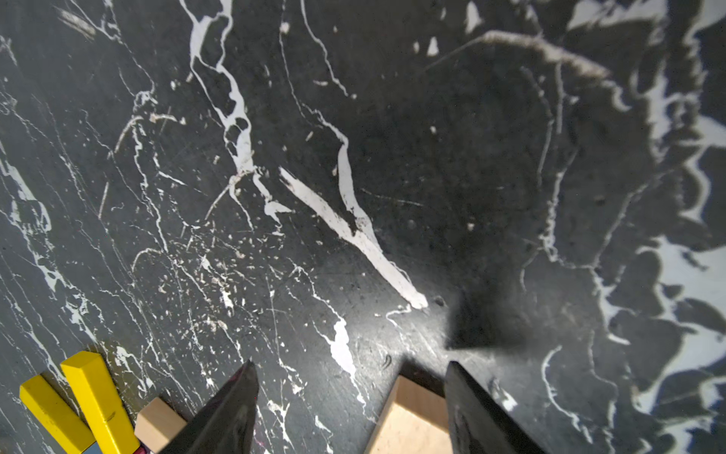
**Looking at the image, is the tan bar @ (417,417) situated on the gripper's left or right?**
right

